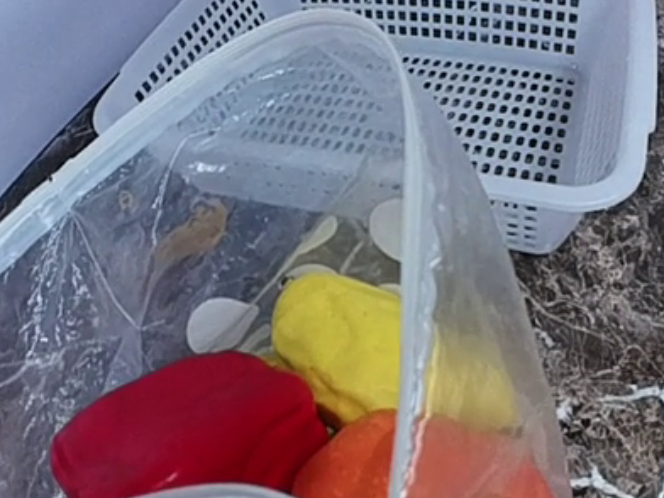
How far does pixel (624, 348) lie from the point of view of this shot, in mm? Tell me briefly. It's roughly 305 millimeters from the lens.
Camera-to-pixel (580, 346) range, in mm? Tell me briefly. It's roughly 313 millimeters from the lens.
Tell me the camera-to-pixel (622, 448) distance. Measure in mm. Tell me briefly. Roughly 274 millimeters from the viewpoint.
